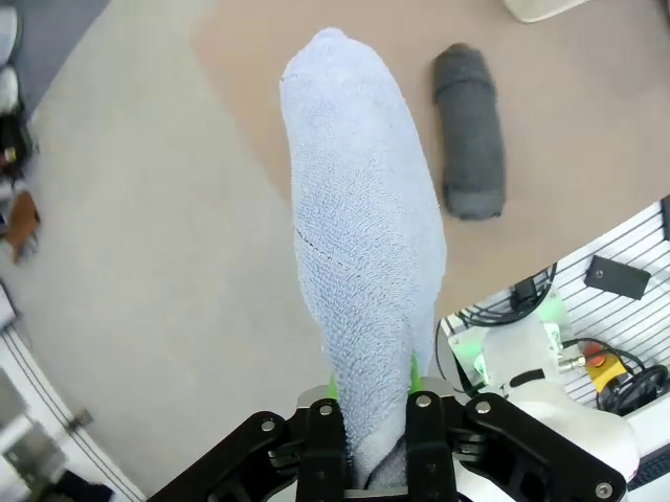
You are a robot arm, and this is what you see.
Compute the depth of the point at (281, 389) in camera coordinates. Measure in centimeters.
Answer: about 181.8 cm
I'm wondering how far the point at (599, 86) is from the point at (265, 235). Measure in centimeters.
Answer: about 132.6 cm
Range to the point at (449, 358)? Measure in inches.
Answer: about 28.4 in
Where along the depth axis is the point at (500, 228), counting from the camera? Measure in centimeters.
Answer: about 49.1 cm
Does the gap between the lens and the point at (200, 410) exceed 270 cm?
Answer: no
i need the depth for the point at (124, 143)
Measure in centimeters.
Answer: about 155.9 cm
